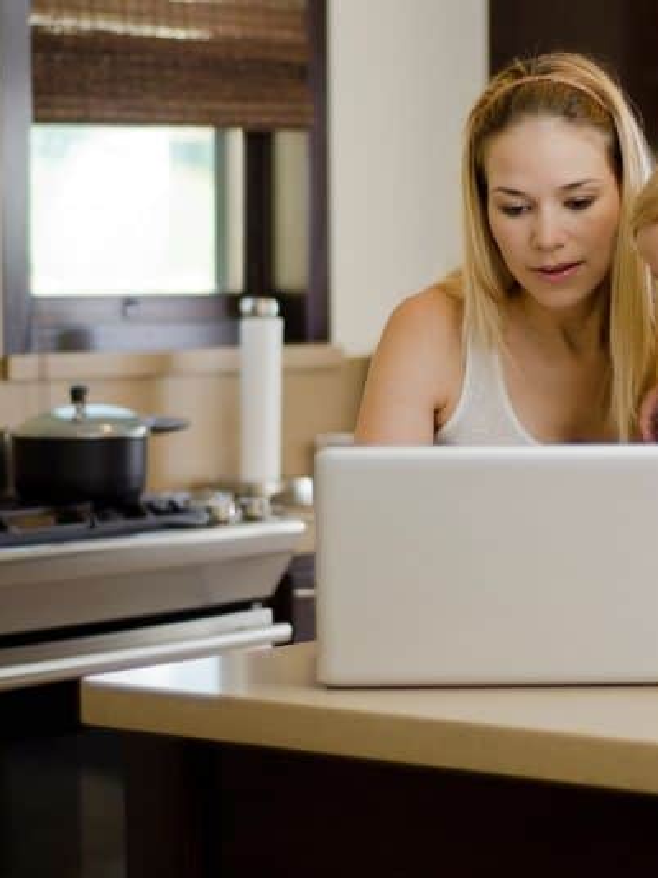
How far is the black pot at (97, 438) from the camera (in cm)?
339.3
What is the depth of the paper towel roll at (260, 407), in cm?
388.1
